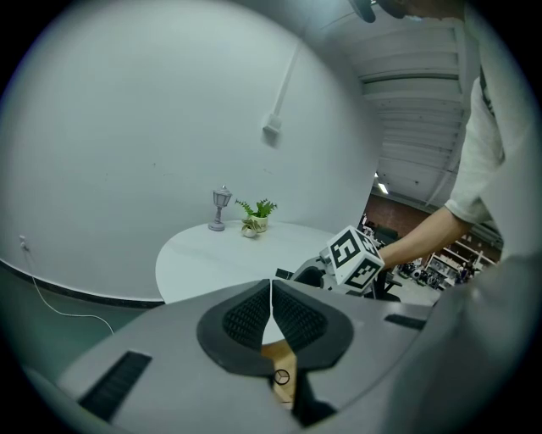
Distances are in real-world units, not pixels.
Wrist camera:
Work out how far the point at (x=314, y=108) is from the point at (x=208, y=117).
Estimated: 750 mm.
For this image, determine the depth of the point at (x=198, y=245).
I'd say 397 mm.
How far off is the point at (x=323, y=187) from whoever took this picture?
I'd estimate 1084 mm.
